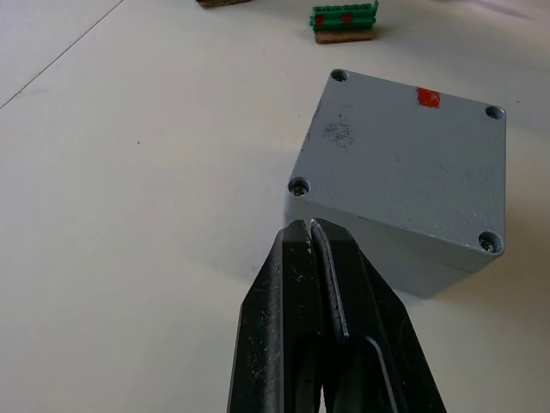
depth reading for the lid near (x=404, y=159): 128 mm
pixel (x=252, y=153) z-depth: 199 mm
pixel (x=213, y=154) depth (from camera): 198 mm
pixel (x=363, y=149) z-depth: 131 mm
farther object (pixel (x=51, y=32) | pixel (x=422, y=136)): pixel (x=51, y=32)
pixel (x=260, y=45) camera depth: 245 mm
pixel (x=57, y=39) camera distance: 249 mm
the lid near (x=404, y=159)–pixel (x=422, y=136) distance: 15 mm
